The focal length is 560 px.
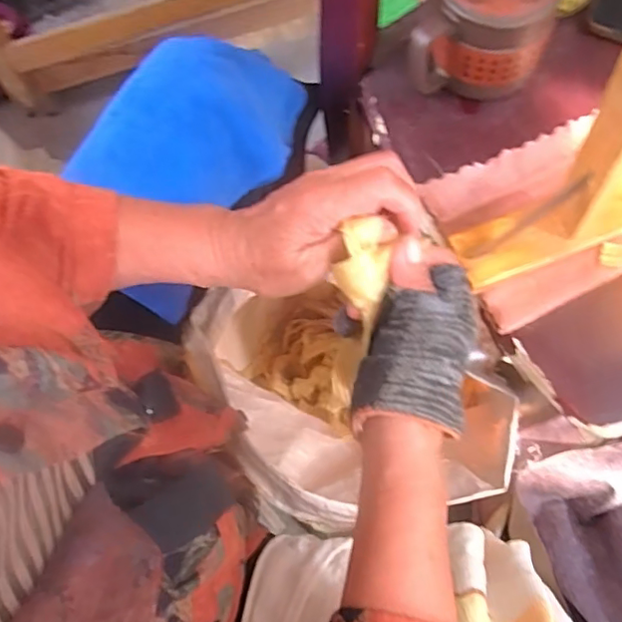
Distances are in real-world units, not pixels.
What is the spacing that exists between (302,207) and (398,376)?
0.354ft

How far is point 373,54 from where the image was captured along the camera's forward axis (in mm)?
522

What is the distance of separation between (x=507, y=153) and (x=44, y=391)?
1.272 ft

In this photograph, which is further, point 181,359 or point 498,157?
point 181,359

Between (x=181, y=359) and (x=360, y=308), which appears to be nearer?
(x=360, y=308)

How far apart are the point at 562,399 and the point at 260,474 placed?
26.0cm

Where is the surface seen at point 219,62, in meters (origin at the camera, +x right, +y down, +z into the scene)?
(-0.074, -0.205, 0.504)

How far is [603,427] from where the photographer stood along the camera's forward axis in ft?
1.283

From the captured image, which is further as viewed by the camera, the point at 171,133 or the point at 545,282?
the point at 171,133

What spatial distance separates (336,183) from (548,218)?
0.189 m

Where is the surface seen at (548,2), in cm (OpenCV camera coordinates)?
(16.8, -21.5, 40.7)

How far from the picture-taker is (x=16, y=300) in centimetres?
25.0

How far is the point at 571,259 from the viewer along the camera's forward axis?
42.8cm

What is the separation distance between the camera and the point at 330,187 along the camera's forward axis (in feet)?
1.045

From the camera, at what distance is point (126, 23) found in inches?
33.49

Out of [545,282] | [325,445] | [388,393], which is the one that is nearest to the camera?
[388,393]

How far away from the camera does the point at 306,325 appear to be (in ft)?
2.548

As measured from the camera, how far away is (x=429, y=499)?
0.948 feet

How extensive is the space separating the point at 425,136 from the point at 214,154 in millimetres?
179

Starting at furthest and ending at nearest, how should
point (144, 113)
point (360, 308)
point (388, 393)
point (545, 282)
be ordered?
point (144, 113)
point (545, 282)
point (360, 308)
point (388, 393)

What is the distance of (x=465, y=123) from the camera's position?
481mm

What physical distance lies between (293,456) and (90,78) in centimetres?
73.4

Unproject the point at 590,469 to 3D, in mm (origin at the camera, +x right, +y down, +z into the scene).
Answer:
(310, 176, 581)
